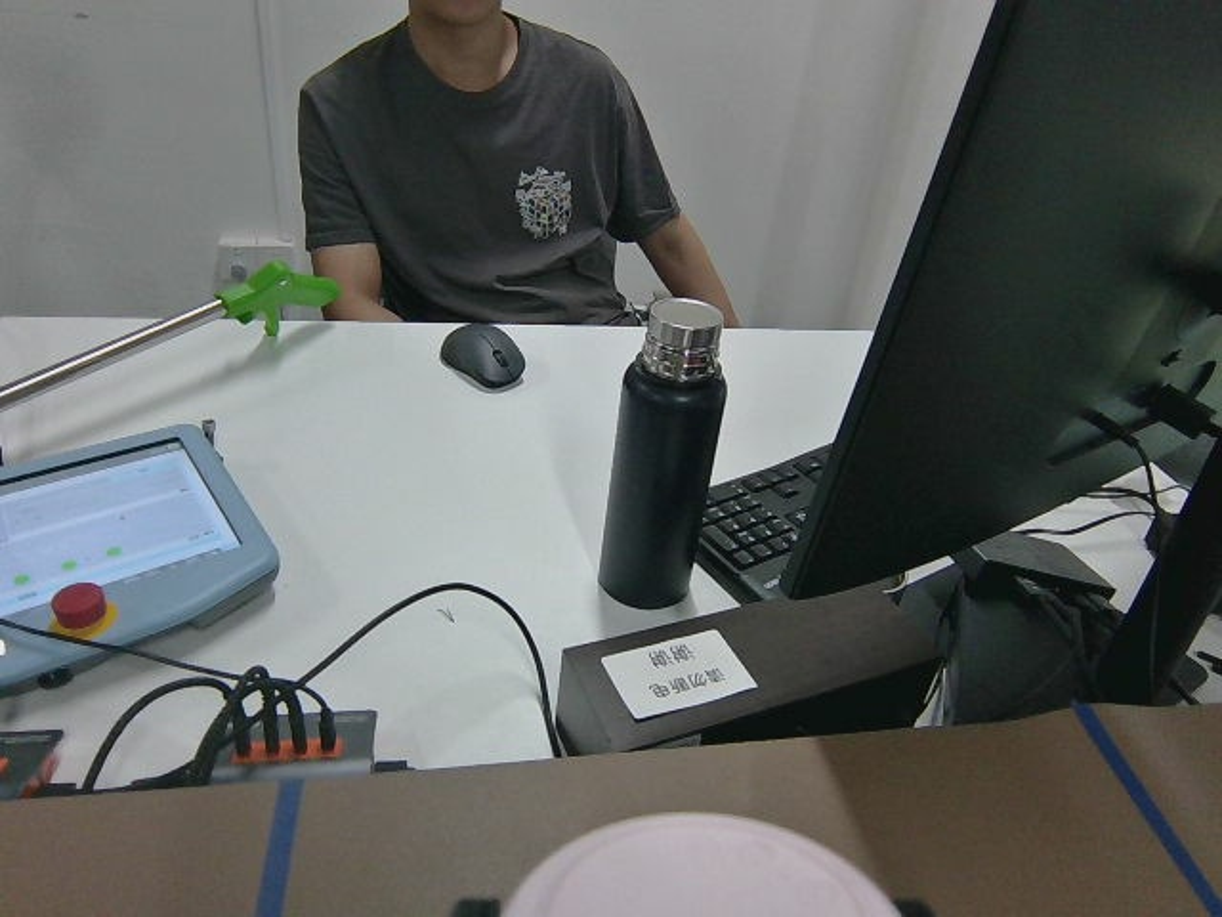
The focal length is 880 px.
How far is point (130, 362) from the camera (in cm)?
87.9
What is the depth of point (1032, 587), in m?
0.635
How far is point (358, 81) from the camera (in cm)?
112.5
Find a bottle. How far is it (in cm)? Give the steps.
Pixel: (673, 400)
Edges: (615, 445), (713, 461)
Apparent span = sqrt((713 - 615)^2 + (461 - 445)^2) = 99 px
Actual span: about 6.7 cm
Distance from the camera = focal length * actual span / apparent span = 880 * 6.7 / 99 = 59.6 cm
